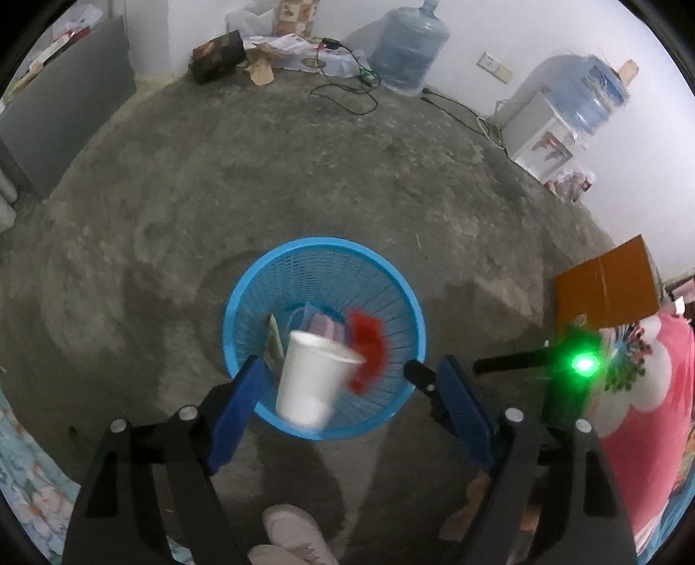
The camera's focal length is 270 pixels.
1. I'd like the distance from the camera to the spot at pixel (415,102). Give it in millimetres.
I'd estimate 901 millimetres.
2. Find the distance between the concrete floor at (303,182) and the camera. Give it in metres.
The depth is 0.625 metres.
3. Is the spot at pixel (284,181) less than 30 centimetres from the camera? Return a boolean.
False
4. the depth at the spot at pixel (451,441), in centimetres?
Somewhere near 53.6 centimetres.
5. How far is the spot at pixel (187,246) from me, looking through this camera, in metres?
The depth is 0.502 metres.
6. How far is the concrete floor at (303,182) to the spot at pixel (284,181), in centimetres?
roughly 4.8 centimetres
